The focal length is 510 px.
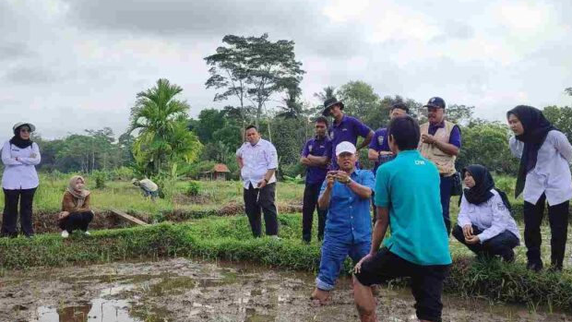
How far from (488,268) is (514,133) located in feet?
4.66

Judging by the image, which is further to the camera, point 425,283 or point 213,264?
point 213,264

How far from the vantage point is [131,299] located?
16.9 ft

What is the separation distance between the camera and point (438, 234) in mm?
3206

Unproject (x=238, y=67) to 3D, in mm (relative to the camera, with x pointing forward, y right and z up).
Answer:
(38704, -3591, 7042)

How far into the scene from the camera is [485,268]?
5.12 metres

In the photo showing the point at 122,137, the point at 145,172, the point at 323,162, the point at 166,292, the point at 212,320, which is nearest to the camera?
the point at 212,320

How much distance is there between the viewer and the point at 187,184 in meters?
19.7

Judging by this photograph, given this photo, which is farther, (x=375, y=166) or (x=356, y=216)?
(x=375, y=166)

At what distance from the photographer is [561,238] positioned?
5.08m

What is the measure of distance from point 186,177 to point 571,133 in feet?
80.1

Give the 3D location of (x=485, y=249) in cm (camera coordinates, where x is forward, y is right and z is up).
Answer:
(524, 205, -91)

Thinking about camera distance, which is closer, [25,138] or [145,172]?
[25,138]

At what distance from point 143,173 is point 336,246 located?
39.9 feet

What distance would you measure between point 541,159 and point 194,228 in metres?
5.83

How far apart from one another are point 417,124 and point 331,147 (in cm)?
325

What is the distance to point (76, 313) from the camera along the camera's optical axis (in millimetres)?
4707

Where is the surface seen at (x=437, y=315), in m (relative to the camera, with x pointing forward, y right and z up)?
(3.23, 0.96, -0.98)

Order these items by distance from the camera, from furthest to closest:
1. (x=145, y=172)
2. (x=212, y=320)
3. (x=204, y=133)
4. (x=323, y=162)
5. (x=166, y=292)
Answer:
(x=204, y=133) → (x=145, y=172) → (x=323, y=162) → (x=166, y=292) → (x=212, y=320)

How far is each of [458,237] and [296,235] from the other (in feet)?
14.3

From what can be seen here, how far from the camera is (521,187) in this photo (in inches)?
210

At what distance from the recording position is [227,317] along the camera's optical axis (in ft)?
14.9

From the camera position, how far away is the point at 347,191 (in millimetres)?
4525
